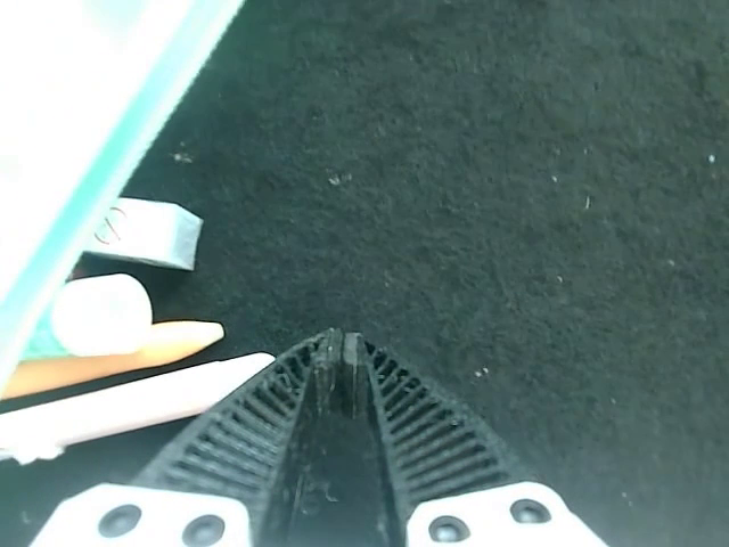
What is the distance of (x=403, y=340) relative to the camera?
16.2cm

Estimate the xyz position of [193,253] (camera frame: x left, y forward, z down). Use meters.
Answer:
(0.056, 0.174, -0.004)

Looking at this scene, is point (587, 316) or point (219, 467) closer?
point (219, 467)

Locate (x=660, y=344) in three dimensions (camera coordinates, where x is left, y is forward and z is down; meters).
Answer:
(-0.088, 0.152, 0.023)

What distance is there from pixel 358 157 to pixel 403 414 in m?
0.10

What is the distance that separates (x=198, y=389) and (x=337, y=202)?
0.07 metres

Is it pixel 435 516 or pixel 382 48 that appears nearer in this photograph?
pixel 435 516

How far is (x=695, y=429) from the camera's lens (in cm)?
14.7

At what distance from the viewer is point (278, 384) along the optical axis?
0.361 ft

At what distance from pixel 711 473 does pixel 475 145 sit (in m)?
0.12

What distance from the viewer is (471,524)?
0.239 feet

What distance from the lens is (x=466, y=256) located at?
0.16 m

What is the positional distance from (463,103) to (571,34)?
0.139ft

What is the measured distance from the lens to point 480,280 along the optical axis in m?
0.16

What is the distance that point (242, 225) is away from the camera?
175 millimetres

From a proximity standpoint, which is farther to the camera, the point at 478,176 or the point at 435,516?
the point at 478,176

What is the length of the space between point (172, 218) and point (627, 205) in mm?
142

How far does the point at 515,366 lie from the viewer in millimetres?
156

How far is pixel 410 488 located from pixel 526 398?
8.2cm

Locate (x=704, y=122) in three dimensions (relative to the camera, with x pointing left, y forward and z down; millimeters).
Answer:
(-108, 162, -45)

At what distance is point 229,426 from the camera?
9.6 cm
